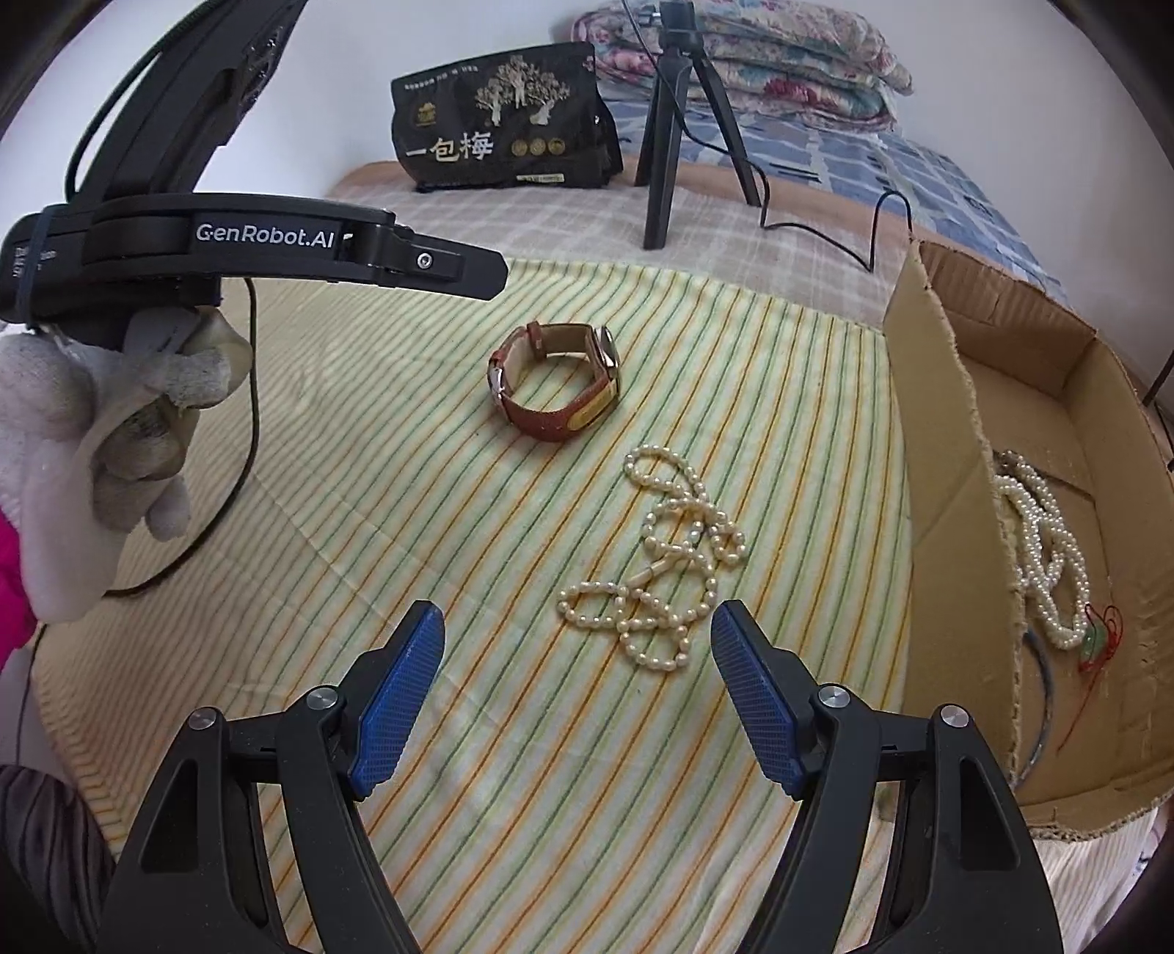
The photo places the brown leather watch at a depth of 20.0 cm.
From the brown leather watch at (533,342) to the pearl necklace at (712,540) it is 12.0 cm.
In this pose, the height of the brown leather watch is 1.8 cm.
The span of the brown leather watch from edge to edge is 5.4 cm.
